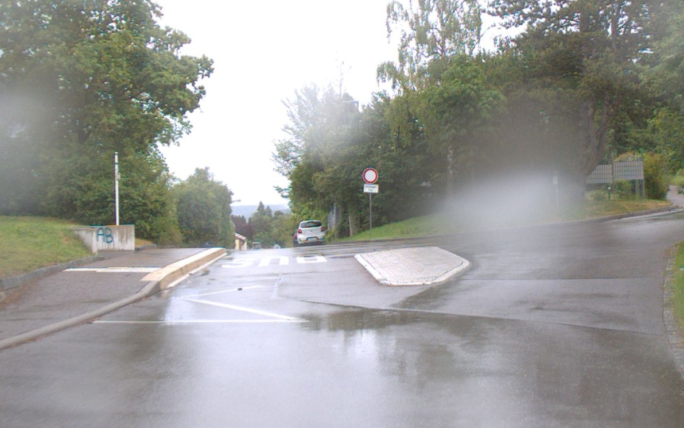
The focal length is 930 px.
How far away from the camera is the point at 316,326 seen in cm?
988

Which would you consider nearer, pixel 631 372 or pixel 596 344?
pixel 631 372

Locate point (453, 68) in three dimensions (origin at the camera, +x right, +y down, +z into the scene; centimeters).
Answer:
(390, -484, 3214)

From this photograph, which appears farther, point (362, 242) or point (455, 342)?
point (362, 242)

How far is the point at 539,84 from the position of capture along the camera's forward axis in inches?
1420

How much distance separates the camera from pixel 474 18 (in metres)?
38.1

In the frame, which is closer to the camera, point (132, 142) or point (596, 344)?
point (596, 344)

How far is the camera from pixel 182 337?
30.2 feet

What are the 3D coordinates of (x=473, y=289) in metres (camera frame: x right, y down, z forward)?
(1.77, 0.97, 12.45)

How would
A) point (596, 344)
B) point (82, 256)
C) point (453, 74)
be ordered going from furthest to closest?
point (453, 74), point (82, 256), point (596, 344)

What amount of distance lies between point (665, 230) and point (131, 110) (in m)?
15.8

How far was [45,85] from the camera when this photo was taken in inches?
1082

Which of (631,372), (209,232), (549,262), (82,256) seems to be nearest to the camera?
(631,372)

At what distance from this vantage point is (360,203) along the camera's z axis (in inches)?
1611

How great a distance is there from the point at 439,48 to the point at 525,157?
756 cm

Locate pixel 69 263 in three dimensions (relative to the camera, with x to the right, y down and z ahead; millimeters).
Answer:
(-4700, 806, 16319)

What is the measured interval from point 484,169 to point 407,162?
3.42 metres

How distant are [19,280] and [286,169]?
50705 millimetres

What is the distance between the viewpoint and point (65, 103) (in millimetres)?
29182

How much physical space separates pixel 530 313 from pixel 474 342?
1889 mm

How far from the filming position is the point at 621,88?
3118 centimetres

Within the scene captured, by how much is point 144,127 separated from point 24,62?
428 cm

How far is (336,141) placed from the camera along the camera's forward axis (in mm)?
41719
